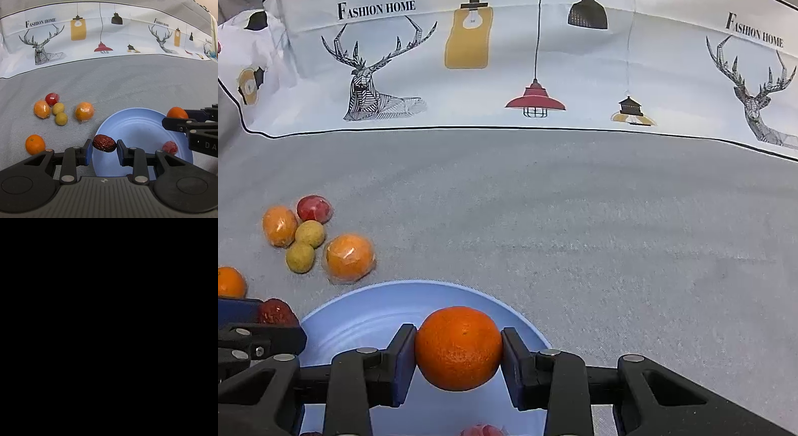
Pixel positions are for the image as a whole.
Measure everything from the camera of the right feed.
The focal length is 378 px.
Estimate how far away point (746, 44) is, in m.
0.40
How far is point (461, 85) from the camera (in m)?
0.50
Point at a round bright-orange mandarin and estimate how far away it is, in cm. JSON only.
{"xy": [458, 349], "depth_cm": 12.4}
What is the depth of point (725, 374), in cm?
21.1
